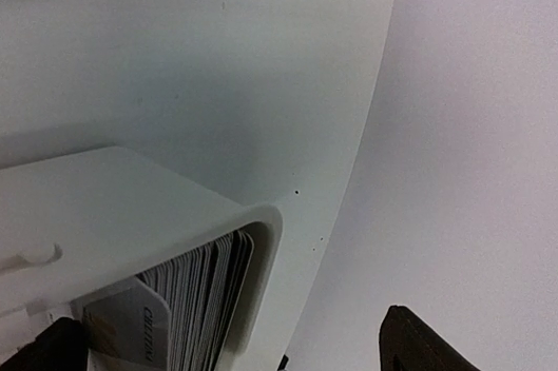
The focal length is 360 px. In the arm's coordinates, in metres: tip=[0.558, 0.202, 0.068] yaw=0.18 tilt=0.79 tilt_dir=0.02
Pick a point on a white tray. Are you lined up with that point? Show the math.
White tray: pixel (109, 209)
Spot straight below the gripper: (104, 228)
Gap right in the picture ≈ -0.011 m
Gap up in the picture ≈ 0.041 m
Picture right, in the arm's axes = (cos(yaw), sin(yaw)) = (cos(0.18), sin(0.18)) = (0.984, 0.179)
Picture up, in the arm's axes = (-sin(yaw), cos(yaw)) = (-0.179, 0.984)
Move = gap right * picture right + gap up * picture up = -0.011 * (0.984, 0.179) + 0.041 * (-0.179, 0.984) = (-0.018, 0.038) m
Goal = tip + move = (0.558, 0.202) + (-0.018, 0.038) = (0.540, 0.240) m
Length of the move = sqrt((-0.018)^2 + 0.038^2) = 0.042 m
Lined up (within 0.02 m)? 0.042 >= 0.02, so no
